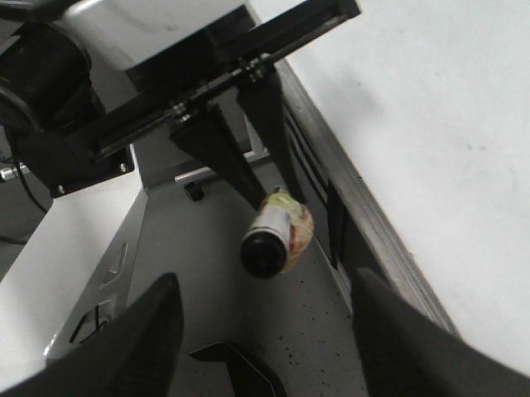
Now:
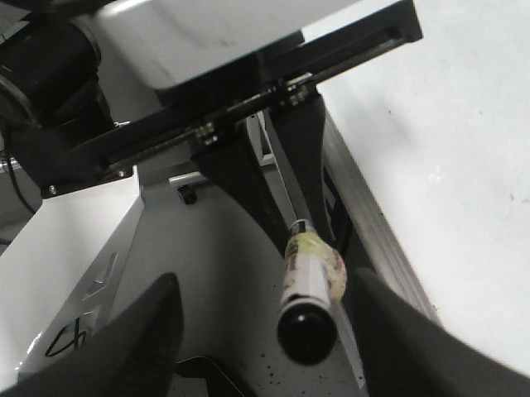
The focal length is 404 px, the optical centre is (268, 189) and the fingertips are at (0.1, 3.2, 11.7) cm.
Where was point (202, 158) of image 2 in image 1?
[178, 134]
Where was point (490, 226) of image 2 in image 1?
[453, 174]
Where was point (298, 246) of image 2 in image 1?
[267, 201]
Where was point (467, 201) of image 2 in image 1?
[432, 155]
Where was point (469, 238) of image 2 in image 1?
[436, 188]
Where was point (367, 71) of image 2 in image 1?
[334, 48]
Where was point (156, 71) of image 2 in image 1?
[118, 55]
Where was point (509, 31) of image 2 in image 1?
out of view
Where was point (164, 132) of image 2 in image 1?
[145, 116]
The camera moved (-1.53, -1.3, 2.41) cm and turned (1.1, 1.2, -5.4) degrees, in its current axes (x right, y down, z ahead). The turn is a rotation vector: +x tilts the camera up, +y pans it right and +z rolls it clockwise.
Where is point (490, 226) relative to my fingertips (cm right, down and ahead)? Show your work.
Same point in image 1: (453, 174)
Lens distortion: small
Without the rotation = (453, 174) rotated by (-1.1, -1.2, 5.4) degrees = (443, 199)
Shift in x = 443 - 490 = -47 px
Pixels from centre = 443 - 268 = 175 px
Depth = (focal length * move right - pixels from centre * move ahead) / shift = (404 * (-1.53) - 175 * 2.41) / (-47) = (-618.12 - 421.75) / (-47) = -1039.87 / (-47) = 22.1 cm
Right of the camera = (x - centre x) * depth / focal length = (490 - 268) * 22.1 / 404 = 12.1 cm
Down from the camera = (y - centre y) * depth / focal length = (226 - 189) * 22.1 / 404 = 2.0 cm
Offset = (right, down, depth) - fingertips = (12.1, 2.0, 22.1) - (0.1, 3.2, 11.7) = (12.0, -1.2, 10.4) cm
Between the fingers? no
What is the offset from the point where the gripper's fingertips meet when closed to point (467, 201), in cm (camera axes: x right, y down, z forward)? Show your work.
Same point in image 1: (432, 155)
Lens distortion: small
Without the rotation = (432, 155) rotated by (-1.1, -1.2, 5.4) degrees = (424, 178)
Shift in x = 424 - 467 = -43 px
Pixels from centre = 424 - 268 = 156 px
Depth = (focal length * move right - pixels from centre * move ahead) / shift = (404 * (-1.53) - 156 * 2.41) / (-43) = (-618.12 - 375.96) / (-43) = -994.08 / (-43) = 23.1 cm
Right of the camera = (x - centre x) * depth / focal length = (467 - 268) * 23.1 / 404 = 11.4 cm
Down from the camera = (y - centre y) * depth / focal length = (201 - 189) * 23.1 / 404 = 0.7 cm
Offset = (right, down, depth) - fingertips = (11.4, 0.7, 23.1) - (0.1, 3.2, 11.7) = (11.3, -2.5, 11.4) cm
Between the fingers? no
